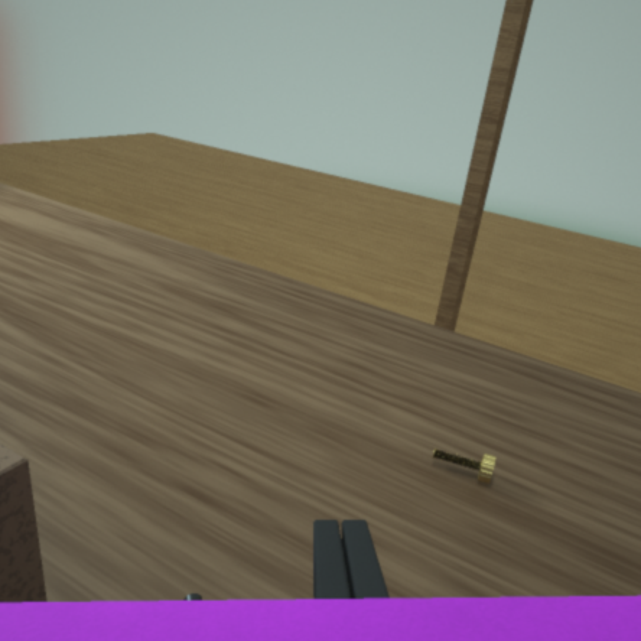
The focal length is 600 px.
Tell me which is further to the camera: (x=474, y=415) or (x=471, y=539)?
(x=474, y=415)

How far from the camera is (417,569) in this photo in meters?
0.249

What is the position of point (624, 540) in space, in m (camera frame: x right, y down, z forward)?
(0.145, 0.105, 0.279)

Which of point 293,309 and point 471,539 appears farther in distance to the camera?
point 293,309

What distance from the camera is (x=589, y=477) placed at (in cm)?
32.2

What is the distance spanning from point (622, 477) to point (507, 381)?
0.339 ft

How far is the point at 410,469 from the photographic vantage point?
0.310m

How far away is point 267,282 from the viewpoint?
529mm

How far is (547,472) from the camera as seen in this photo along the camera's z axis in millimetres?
321

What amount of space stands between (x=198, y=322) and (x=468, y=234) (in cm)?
111.1

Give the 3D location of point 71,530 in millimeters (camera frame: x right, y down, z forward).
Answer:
(-104, 88, 248)

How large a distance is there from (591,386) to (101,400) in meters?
0.326

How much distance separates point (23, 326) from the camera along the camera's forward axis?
1.326ft

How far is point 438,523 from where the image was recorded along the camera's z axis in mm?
276

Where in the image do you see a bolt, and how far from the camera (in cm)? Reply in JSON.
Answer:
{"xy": [469, 464], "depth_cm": 30.7}

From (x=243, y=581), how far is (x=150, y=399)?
14.1cm

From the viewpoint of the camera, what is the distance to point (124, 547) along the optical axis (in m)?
0.242
